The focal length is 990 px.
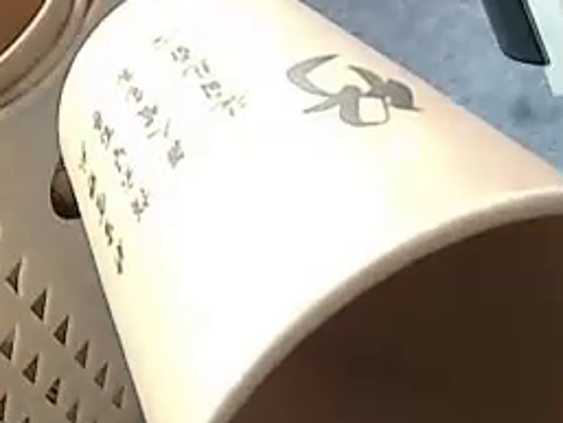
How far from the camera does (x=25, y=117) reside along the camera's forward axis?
0.266 metres

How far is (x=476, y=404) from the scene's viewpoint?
0.579ft

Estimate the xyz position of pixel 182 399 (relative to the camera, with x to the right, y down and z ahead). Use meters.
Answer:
(-0.012, 0.024, 0.123)

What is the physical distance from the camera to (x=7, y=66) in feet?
0.847

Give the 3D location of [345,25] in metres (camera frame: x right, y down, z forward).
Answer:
(0.029, -0.085, 0.477)

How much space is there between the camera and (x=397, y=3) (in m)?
0.475

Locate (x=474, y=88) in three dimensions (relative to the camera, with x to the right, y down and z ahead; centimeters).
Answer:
(8.0, -5.0, 43.0)

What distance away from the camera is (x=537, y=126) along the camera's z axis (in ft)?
1.337

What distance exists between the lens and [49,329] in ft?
0.995

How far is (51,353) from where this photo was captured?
306mm

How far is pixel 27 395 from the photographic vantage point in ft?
0.998

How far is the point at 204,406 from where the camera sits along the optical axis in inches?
4.60
